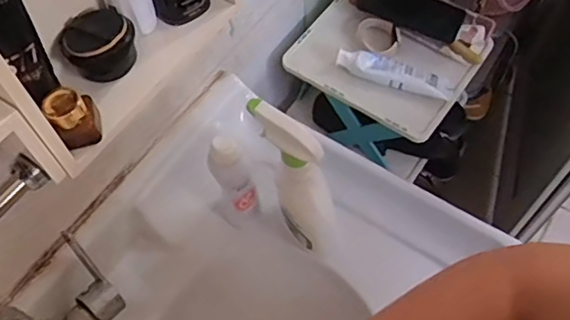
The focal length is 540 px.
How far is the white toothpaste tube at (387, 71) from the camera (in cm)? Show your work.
Endpoints: (337, 54), (453, 94)
Physical size ≈ 18.6 cm
Size in pixels = √((453 - 337)² + (94 - 54)²) = 123 px
Distance from the camera = focal length · physical size / size in pixels = 540 · 18.6 / 123 = 81.7 cm
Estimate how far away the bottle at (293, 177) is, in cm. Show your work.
Endpoints: (262, 100), (314, 252)
Physical size ≈ 18.3 cm
Size in pixels = √((314 - 262)² + (252 - 100)²) = 161 px
Distance from the camera = focal length · physical size / size in pixels = 540 · 18.3 / 161 = 61.4 cm
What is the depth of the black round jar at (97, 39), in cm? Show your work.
Endpoints: (58, 44), (135, 44)
Physical size ≈ 6.8 cm
Size in pixels = 135 - 58 = 77 px
Distance from the camera = focal length · physical size / size in pixels = 540 · 6.8 / 77 = 47.7 cm
